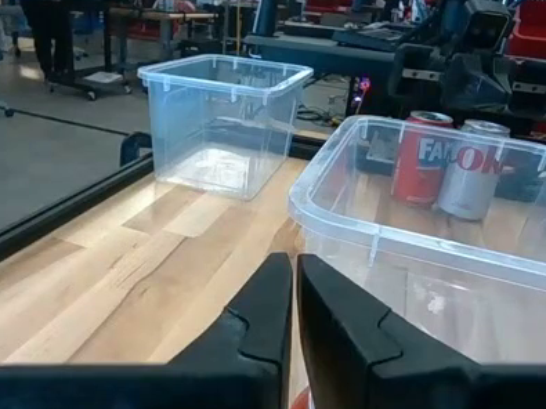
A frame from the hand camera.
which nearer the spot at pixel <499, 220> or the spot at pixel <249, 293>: the spot at pixel <249, 293>
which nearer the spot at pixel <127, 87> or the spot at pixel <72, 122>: the spot at pixel <72, 122>
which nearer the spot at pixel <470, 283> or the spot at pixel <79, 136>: the spot at pixel <470, 283>
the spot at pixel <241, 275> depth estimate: 16.9 in
